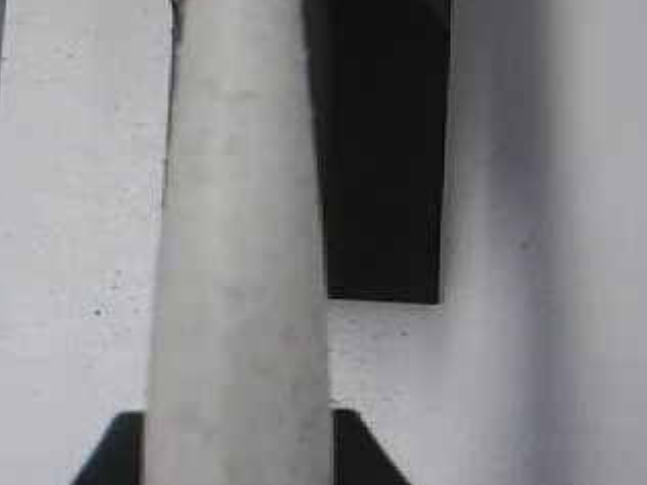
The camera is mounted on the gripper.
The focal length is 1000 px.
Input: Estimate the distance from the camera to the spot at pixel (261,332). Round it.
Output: Roughly 4 in.
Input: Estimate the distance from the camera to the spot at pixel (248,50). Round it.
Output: Roughly 4 in.
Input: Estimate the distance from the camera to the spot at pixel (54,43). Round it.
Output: Roughly 12 in.
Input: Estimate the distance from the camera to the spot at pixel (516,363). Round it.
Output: Roughly 11 in.
